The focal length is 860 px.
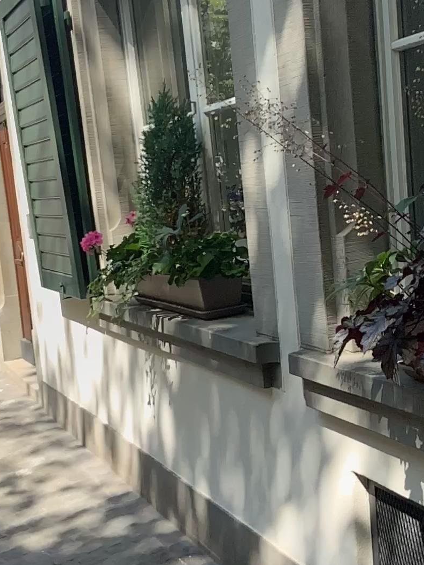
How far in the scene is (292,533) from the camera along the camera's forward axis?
254cm

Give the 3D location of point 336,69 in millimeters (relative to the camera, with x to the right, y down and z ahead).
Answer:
(312, -535, 2136)

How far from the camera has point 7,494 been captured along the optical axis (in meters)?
4.05

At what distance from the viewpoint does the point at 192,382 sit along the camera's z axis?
3.19 meters

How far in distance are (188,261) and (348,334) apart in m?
1.44

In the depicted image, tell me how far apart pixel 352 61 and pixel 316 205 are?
0.37m

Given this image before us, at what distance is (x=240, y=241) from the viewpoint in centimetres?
300

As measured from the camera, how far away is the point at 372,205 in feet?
6.39

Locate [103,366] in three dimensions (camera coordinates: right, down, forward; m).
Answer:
(-0.52, 0.41, 4.18)

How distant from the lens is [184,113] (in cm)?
332

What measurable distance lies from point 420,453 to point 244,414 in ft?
3.17

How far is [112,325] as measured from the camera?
12.1ft

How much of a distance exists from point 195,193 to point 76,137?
3.40ft

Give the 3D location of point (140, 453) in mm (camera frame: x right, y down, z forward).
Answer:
(-318, 760, 3804)

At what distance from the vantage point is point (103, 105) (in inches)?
157

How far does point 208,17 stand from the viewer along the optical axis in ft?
10.1
